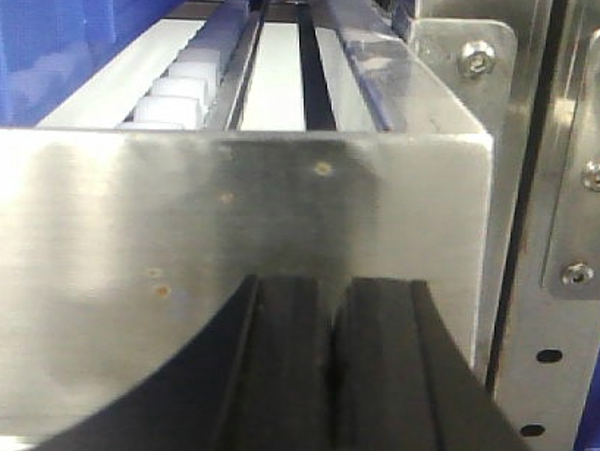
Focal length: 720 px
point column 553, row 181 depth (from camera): 30 cm
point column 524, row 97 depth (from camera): 28 cm
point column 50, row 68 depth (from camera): 24 cm
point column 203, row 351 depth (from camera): 9 cm
